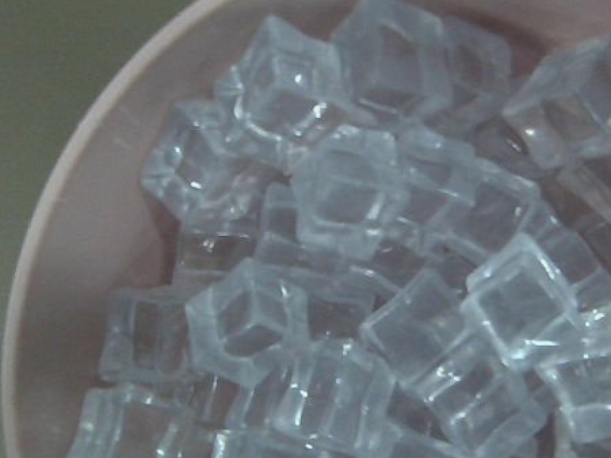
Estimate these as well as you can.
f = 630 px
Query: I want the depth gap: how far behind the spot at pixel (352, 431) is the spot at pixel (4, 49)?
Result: 3.7 inches
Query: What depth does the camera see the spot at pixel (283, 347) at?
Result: 6.5 inches
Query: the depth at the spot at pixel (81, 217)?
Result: 5.7 inches
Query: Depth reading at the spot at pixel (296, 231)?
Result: 6.5 inches
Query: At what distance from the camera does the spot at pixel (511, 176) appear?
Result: 6.2 inches
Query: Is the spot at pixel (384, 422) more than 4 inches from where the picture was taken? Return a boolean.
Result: true
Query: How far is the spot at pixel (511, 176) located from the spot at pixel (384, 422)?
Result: 2.8 inches
